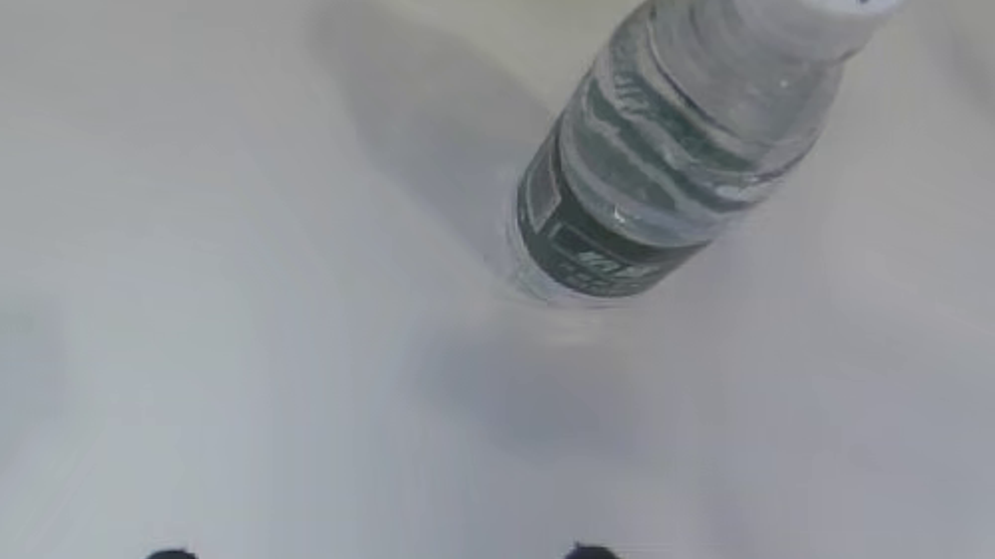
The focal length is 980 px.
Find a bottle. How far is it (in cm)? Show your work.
Pixel: (661, 156)
Opposite edges: (611, 35), (803, 158)
Apparent span = sqrt((803 - 611)**2 + (158 - 35)**2) = 228 px
Actual span ~ 5.6 cm
Distance = focal length * actual span / apparent span = 980 * 5.6 / 228 = 24.1 cm
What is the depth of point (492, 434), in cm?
33.7
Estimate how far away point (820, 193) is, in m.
0.369
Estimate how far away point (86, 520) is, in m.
0.318
